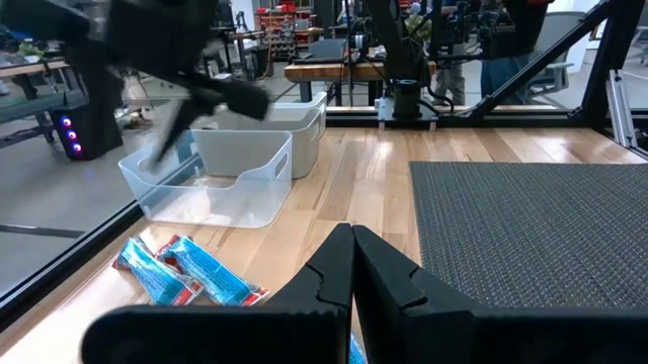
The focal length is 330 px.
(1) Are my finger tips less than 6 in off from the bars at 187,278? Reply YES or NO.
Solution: NO
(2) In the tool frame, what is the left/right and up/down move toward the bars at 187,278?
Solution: left by 5.6 in; down by 5.3 in
